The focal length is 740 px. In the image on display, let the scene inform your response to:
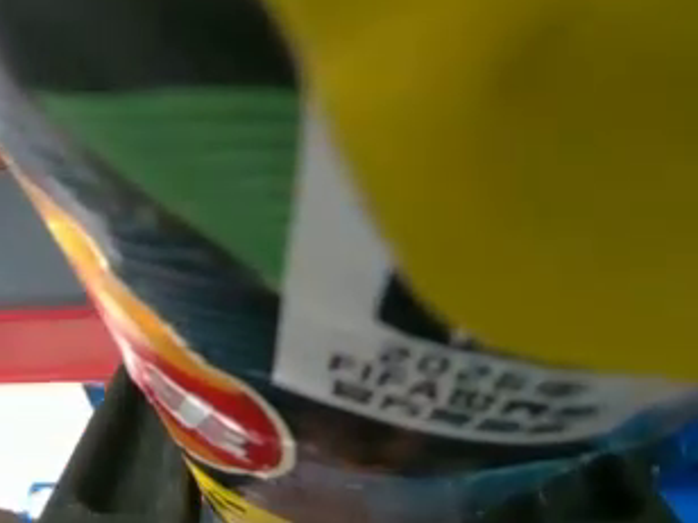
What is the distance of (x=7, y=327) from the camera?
13.85 inches

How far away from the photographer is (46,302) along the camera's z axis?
1.146 ft

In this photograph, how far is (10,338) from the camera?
35.5 cm

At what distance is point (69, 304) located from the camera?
1.136 feet

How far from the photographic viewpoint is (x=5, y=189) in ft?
1.383

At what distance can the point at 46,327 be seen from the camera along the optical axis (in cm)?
34.9

